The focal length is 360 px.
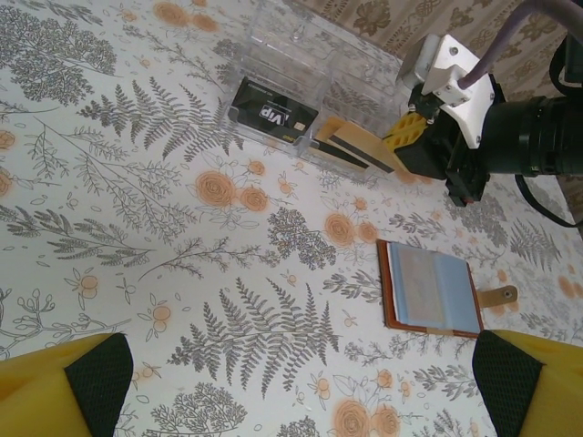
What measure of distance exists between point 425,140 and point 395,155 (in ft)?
0.123

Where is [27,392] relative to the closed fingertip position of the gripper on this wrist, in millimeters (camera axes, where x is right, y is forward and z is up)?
(-50, -30, 3)

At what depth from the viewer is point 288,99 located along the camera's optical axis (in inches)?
14.83

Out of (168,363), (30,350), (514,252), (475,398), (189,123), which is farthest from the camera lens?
(514,252)

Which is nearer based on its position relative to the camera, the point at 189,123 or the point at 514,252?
the point at 189,123

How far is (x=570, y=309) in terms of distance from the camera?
576 mm

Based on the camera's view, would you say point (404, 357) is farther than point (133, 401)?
Yes

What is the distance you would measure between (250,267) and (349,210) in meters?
0.153

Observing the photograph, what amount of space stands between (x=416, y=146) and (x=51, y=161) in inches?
11.97

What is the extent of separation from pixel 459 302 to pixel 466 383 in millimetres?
92

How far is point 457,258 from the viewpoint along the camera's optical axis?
19.28 inches

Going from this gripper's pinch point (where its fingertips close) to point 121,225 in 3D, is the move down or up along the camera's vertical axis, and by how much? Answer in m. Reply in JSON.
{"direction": "up", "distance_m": 0.029}

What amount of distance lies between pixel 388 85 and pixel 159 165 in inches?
16.78

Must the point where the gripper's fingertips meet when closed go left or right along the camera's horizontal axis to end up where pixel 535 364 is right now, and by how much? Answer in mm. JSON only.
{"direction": "right", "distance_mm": 47}

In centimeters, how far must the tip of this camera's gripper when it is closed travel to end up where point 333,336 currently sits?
26.6

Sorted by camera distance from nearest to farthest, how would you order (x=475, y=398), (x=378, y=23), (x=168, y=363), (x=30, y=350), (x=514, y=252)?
(x=30, y=350), (x=168, y=363), (x=475, y=398), (x=514, y=252), (x=378, y=23)

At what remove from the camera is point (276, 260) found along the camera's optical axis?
1.146 ft

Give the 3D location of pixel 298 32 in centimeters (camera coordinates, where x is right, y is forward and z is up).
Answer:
(0.6, 53.1, 28.1)

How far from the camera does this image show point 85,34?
0.353 meters

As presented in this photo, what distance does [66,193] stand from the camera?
0.926 feet

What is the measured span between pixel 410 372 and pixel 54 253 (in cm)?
34.6

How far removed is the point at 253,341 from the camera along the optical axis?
0.305 m

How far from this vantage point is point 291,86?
1.535ft

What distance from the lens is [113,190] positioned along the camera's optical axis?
30.1cm

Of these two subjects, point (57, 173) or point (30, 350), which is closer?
point (30, 350)

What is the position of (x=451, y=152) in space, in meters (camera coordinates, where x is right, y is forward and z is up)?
(0.129, 0.291, 0.055)

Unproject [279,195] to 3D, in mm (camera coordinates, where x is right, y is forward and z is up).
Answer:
(-17, 385, 26)
